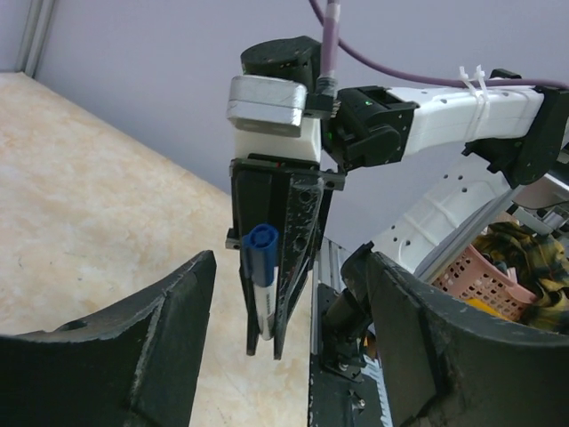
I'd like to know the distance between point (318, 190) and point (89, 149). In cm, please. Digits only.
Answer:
54
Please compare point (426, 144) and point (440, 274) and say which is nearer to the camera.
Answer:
point (426, 144)
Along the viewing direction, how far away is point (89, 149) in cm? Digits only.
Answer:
61
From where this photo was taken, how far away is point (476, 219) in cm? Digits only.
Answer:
79
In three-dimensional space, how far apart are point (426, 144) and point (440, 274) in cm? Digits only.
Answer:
57
